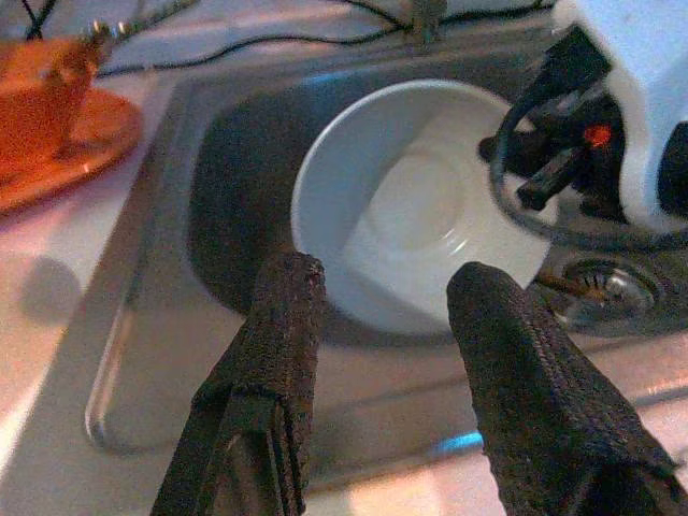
what depth is the surface at (x=414, y=166) at
Roughly is fine.
0.30 m.

what depth is the surface at (x=462, y=104) at
Roughly is fine.
0.26 m.

Where along the depth axis is the surface at (x=172, y=205), counting from the camera? Roughly is fine.
0.24 m.

Which one is deeper in the image, the surface at (x=277, y=439) or the surface at (x=432, y=134)?
The surface at (x=432, y=134).

What distance separates the surface at (x=533, y=170) from the camera? Roughly is fine.
0.20 m.

Camera distance of the surface at (x=357, y=251)? Roughly is fine.
0.31 m.

Can you estimate how far the surface at (x=357, y=251) is from the surface at (x=414, y=166)? Roughly is fine.
0.07 m.

